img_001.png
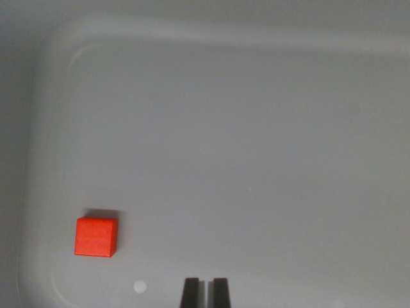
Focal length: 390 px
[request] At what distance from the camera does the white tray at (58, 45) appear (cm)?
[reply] 48.7
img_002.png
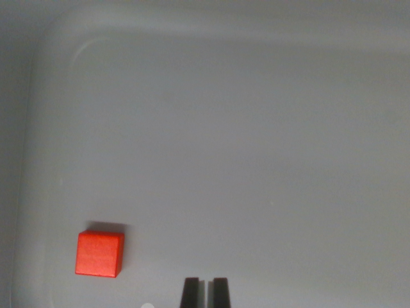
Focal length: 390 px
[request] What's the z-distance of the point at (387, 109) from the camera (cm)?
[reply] 42.6
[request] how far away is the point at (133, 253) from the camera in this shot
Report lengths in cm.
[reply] 43.7
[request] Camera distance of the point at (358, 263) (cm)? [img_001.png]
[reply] 48.0
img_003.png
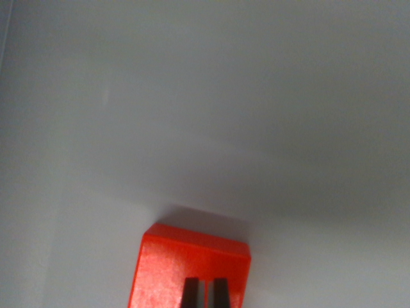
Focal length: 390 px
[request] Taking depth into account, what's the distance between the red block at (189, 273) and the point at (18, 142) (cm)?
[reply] 9.3
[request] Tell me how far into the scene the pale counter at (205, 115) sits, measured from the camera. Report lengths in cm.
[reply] 17.0
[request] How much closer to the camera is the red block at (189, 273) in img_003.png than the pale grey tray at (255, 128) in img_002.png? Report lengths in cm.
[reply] 27.6
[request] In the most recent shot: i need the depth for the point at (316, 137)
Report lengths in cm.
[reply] 16.8
